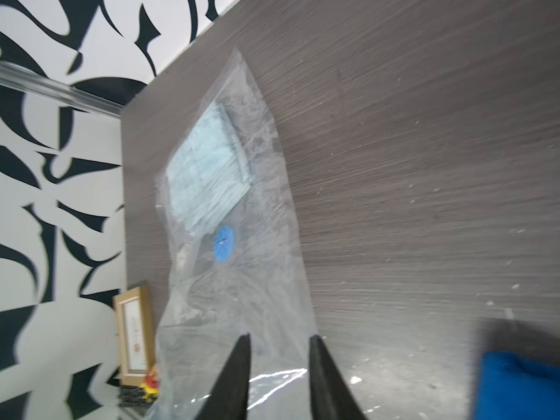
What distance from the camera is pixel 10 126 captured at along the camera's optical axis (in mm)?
529

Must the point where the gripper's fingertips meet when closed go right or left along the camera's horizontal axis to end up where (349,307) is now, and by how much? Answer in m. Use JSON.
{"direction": "right", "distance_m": 0.072}

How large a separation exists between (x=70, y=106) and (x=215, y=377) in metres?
0.708

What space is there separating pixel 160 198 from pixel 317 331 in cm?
41.3

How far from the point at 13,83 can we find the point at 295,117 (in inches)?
26.25

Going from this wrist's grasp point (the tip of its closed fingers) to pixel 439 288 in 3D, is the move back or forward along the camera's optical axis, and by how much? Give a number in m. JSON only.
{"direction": "forward", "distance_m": 0.119}

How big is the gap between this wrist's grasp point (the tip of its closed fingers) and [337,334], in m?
0.204

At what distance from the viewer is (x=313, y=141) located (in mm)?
297

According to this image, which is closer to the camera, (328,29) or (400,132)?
(400,132)

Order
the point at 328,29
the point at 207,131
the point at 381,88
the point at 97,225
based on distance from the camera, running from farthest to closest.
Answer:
the point at 97,225
the point at 207,131
the point at 328,29
the point at 381,88

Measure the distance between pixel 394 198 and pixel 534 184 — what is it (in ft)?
0.328

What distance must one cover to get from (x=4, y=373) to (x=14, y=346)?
0.154 ft

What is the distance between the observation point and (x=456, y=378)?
0.203m

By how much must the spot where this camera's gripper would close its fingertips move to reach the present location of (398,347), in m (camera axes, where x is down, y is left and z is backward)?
(0.076, -0.112, -0.138)

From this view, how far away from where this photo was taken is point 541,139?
177 mm

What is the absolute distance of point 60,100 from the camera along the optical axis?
1.972 ft

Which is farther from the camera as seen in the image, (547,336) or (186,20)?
(186,20)

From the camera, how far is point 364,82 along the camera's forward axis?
0.260 m

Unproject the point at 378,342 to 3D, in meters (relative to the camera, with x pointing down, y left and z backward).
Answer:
(0.129, -0.103, -0.244)

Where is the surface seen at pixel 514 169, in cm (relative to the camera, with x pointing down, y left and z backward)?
(-3.0, -18.7, -18.5)

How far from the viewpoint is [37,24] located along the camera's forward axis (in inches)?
17.23

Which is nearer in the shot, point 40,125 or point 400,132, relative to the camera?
point 400,132

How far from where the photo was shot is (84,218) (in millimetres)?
613

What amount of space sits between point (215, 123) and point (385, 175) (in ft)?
0.949

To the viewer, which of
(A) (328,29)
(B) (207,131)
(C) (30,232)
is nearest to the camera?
(A) (328,29)

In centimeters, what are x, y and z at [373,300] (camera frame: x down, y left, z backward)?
(8.9, -9.9, -24.7)

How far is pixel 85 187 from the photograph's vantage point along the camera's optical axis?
0.623 meters
